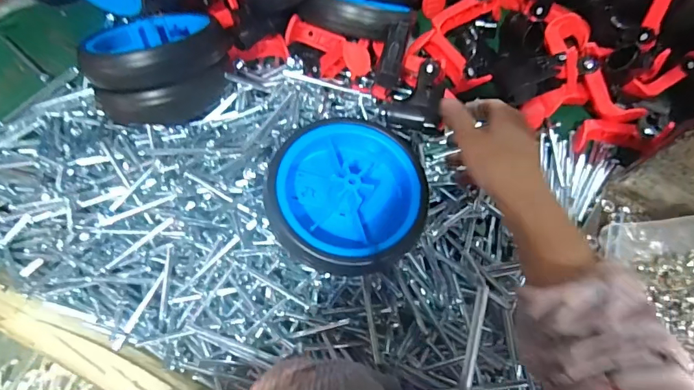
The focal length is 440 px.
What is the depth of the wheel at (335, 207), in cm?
36.6
